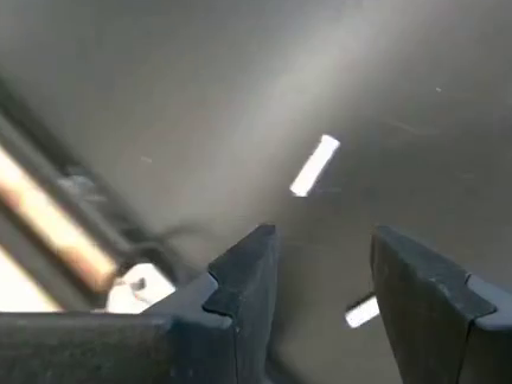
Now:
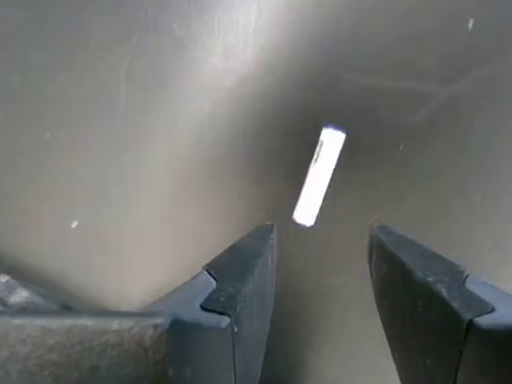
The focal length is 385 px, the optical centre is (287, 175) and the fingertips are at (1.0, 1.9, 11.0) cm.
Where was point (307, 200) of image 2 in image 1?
[305, 178]
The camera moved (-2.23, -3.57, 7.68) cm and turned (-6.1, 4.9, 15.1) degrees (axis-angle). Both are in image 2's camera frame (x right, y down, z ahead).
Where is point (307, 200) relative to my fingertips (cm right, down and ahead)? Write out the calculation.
Match in image 1: (305, 178)
Lens distortion: small
With the camera's turn undone = (305, 178) rotated by (6.1, -4.9, -15.1) degrees = (267, 137)
Shift in y = 137 − 200 = -63 px
Pixels from centre = 137 − 175 = -38 px
Depth = (focal length × move down − pixels from centre × move ahead) ÷ shift = (385 × (-3.57) − (-38) × 7.68) ÷ (-63) = (-1374.45 − (-291.84)) ÷ (-63) = -1082.61 ÷ (-63) = 17.2 cm
Right of the camera = (x − centre x) × depth ÷ focal length = (307 − 287) × 17.2 ÷ 385 = 0.9 cm
Down from the camera = (y − centre y) × depth ÷ focal length = (200 − 175) × 17.2 ÷ 385 = 1.1 cm
From the fingertips = (right, down, depth) − fingertips = (0.9, 1.1, 17.2) − (1.0, 1.9, 11.0) = (-0.1, -0.8, 6.2) cm
Between the fingers? no
